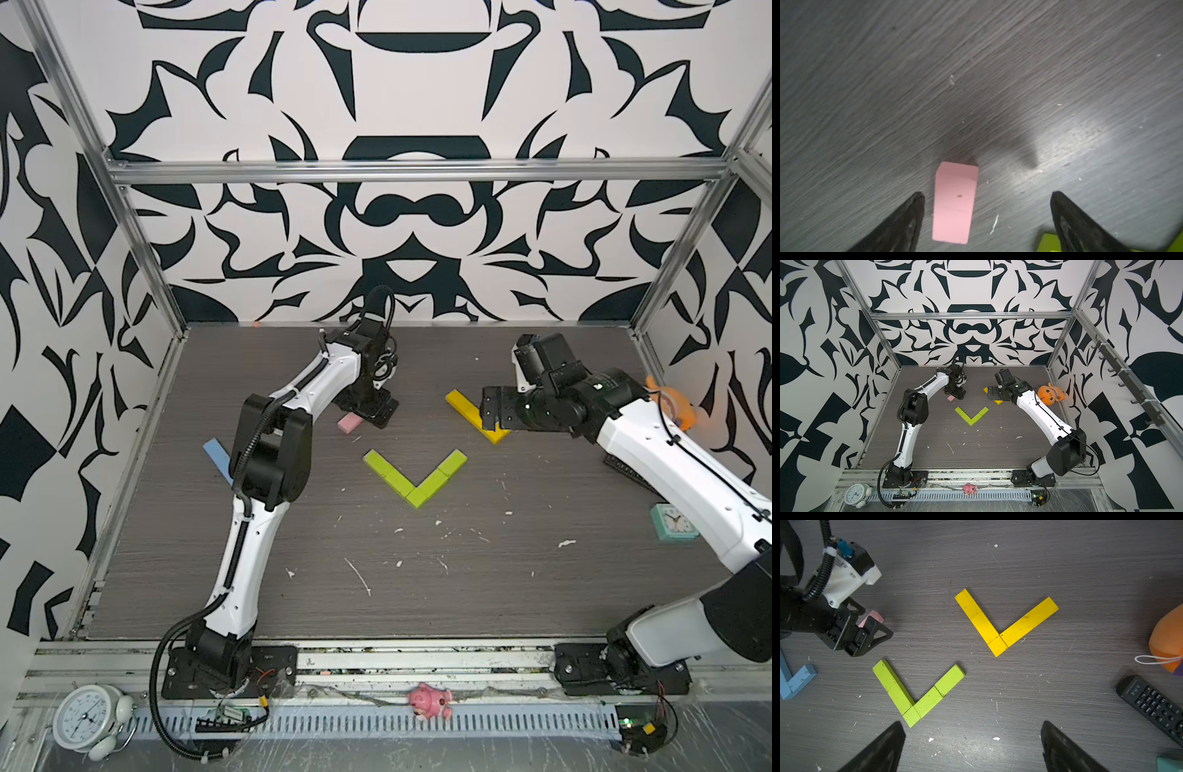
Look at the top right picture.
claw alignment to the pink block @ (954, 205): 21 mm left, 5 mm down.
